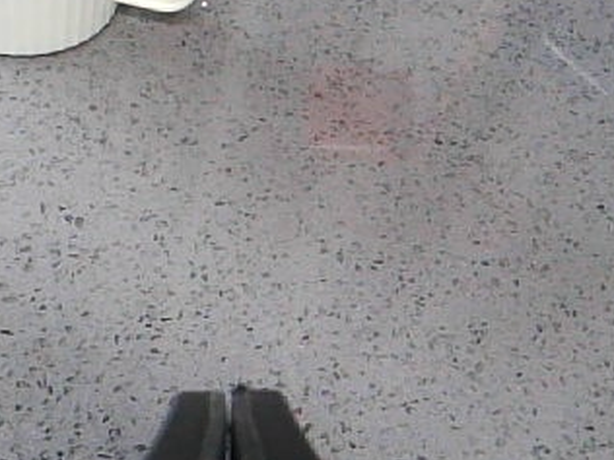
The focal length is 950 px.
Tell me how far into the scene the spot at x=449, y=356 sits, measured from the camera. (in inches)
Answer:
That's 11.3in.
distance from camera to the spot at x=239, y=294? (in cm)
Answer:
I'd estimate 28.2cm.
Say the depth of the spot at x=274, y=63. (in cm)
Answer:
Its depth is about 35.0cm.
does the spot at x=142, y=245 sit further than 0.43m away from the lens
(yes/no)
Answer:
No
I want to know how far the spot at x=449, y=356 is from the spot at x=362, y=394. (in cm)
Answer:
approx 3.2cm
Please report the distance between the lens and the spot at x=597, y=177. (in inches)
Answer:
13.9in or so.
